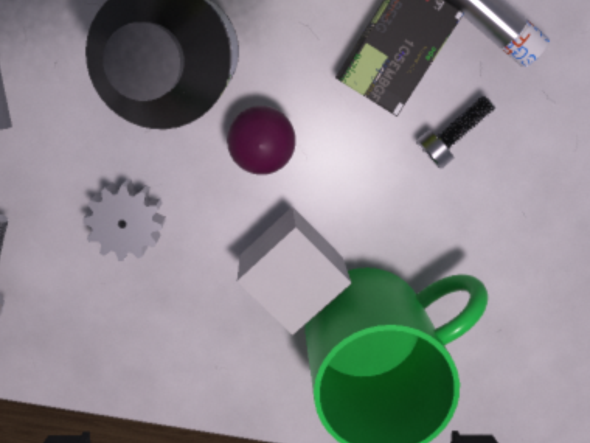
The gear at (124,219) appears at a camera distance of 401 mm.
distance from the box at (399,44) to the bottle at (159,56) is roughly 165 mm
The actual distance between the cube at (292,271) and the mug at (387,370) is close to 115 mm.
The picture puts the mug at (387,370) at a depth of 451 mm.
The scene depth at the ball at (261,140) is 369 mm.
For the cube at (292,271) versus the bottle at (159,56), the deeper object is the cube.
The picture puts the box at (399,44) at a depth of 376 mm.
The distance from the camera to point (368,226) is 427 mm.
